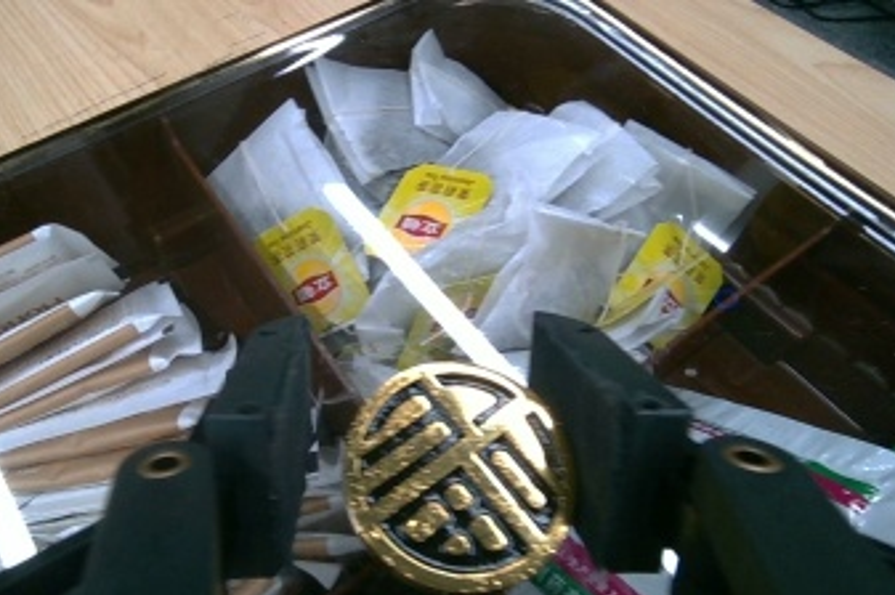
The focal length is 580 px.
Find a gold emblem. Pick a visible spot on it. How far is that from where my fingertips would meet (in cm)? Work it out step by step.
Where the fingertips would meet: at (416, 352), depth ≈ 11.2 cm
Gold emblem: at (460, 476), depth ≈ 7.3 cm
Ahead = object depth − fingertip depth = 7.3 − 11.2 = -3.9 cm
Right of the fingertips ≈ 0.3 cm
Down from the fingertips ≈ 1.4 cm
Total distance = √(ahead² + right² + down²) = √((-3.9)² + 0.3² + 1.4²) = 4.2 cm
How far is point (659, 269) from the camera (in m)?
0.159
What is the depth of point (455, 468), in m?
0.074
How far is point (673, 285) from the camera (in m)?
0.159
